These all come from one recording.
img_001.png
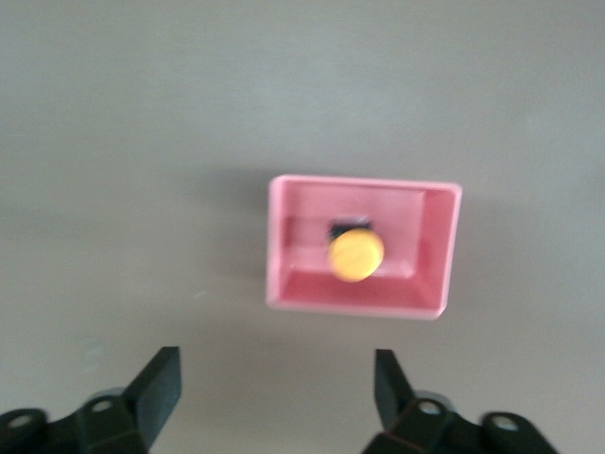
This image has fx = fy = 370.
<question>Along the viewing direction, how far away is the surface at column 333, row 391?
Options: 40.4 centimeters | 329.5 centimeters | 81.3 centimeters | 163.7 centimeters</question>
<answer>40.4 centimeters</answer>
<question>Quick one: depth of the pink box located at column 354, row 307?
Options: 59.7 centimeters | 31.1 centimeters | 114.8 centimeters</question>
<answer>31.1 centimeters</answer>
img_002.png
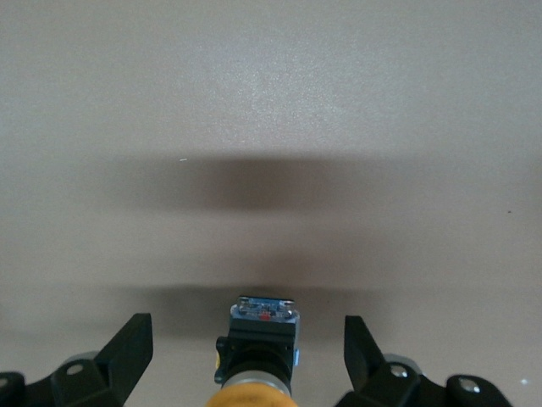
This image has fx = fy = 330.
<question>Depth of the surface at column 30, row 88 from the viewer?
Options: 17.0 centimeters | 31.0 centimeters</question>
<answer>17.0 centimeters</answer>
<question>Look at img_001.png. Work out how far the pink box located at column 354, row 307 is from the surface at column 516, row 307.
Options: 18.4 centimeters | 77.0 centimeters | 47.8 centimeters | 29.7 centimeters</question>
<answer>18.4 centimeters</answer>
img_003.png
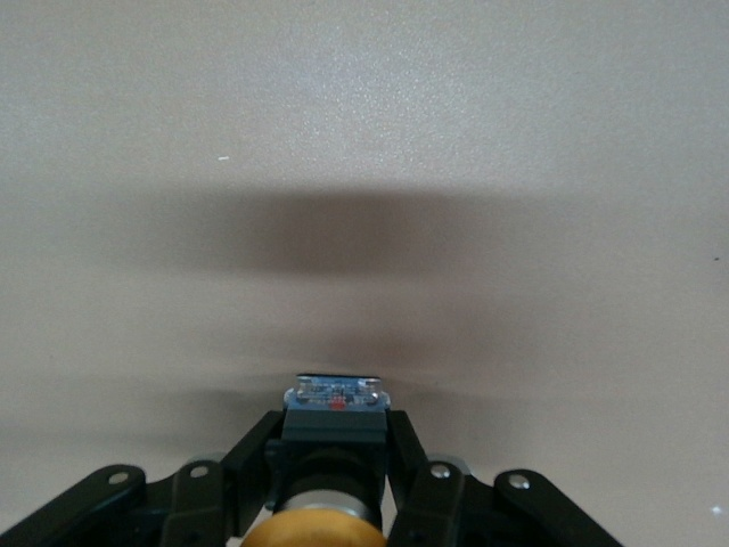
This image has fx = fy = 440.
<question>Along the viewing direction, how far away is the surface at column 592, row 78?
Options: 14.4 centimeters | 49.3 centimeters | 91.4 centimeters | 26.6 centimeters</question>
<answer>14.4 centimeters</answer>
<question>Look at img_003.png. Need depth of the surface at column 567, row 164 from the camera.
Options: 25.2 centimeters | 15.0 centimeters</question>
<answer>15.0 centimeters</answer>
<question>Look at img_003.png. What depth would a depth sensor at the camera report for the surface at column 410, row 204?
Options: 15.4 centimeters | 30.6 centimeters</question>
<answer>15.4 centimeters</answer>
